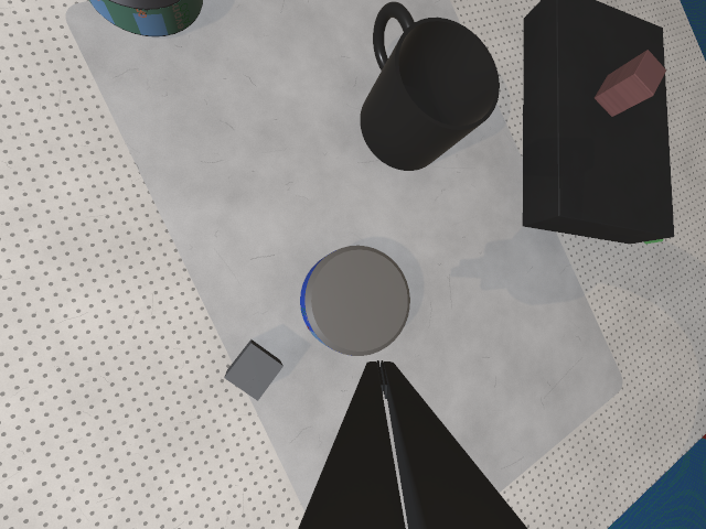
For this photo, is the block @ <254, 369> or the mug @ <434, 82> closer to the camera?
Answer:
The block.
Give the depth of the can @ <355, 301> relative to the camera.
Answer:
Approximately 25.9 cm.
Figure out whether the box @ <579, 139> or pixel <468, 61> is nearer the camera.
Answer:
Pixel <468, 61>.
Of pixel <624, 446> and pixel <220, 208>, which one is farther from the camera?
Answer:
Pixel <624, 446>.
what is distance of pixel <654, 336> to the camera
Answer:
Approximately 39.4 cm.
